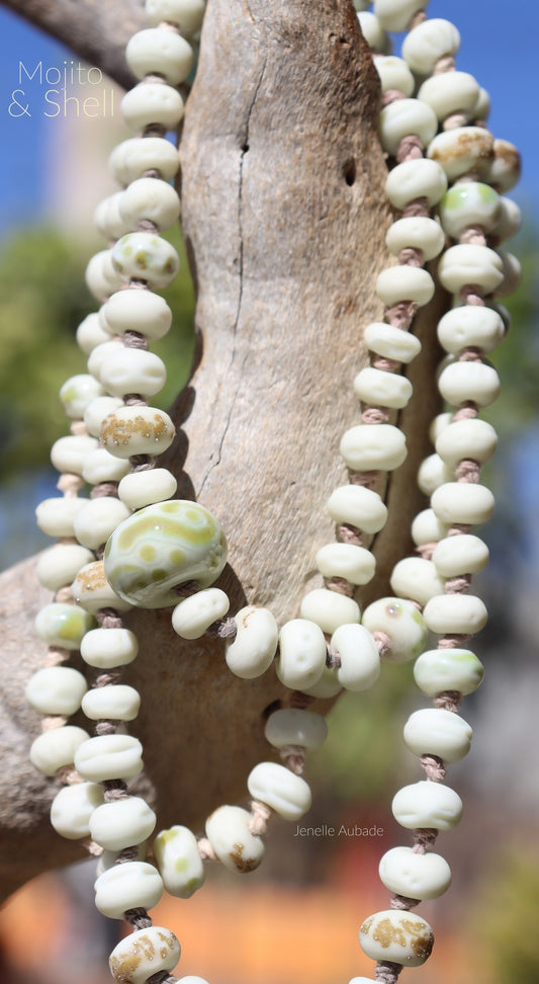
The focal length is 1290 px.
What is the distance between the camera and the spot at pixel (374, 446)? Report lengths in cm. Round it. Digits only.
22

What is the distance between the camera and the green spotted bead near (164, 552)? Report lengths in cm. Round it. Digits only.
20

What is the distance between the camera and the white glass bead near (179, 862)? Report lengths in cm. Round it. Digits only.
21

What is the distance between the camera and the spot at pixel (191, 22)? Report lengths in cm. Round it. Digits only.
24

